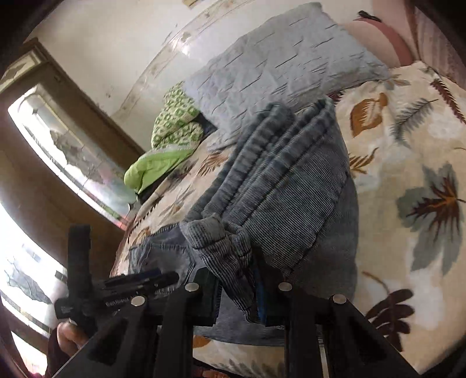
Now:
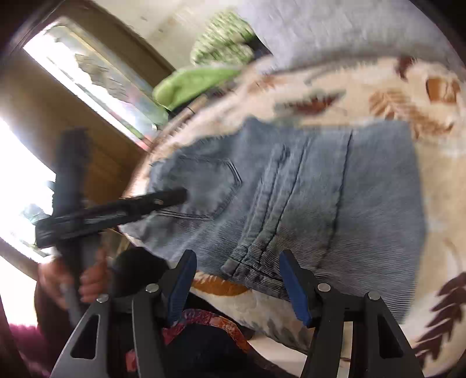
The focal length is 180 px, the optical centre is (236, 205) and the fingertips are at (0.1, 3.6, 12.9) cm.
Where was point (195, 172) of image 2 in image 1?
[162, 256]
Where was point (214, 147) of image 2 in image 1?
[174, 234]
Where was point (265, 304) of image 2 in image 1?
[223, 348]
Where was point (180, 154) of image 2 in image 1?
[149, 241]
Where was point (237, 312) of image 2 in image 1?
[208, 358]
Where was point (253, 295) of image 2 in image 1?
[214, 344]
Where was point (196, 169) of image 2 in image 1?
[162, 253]
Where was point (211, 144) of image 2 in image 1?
[172, 232]
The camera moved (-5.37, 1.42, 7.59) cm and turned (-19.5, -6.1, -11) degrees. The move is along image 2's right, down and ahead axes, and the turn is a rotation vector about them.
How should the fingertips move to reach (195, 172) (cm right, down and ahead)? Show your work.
Match in image 1: (162, 256)
Lens distortion: too large to triangulate
Depth ≈ 28.6 cm
Right of the camera ≈ -6.6 cm
Down from the camera ≈ -5.4 cm
From the fingertips = (right, down, depth) − fingertips = (-6.6, -5.4, 28.6) − (0.1, 3.6, 12.9) = (-6.7, -9.0, 15.7) cm
Would the fingertips close on that exact spot? no
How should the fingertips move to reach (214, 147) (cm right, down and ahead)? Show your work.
Match in image 1: (174, 234)
Lens distortion: too large to triangulate
Depth ≈ 29.8 cm
Right of the camera ≈ -3.8 cm
Down from the camera ≈ -10.0 cm
From the fingertips = (right, down, depth) − fingertips = (-3.8, -10.0, 29.8) − (0.1, 3.6, 12.9) = (-3.9, -13.6, 16.9) cm
Would the fingertips close on that exact spot? no
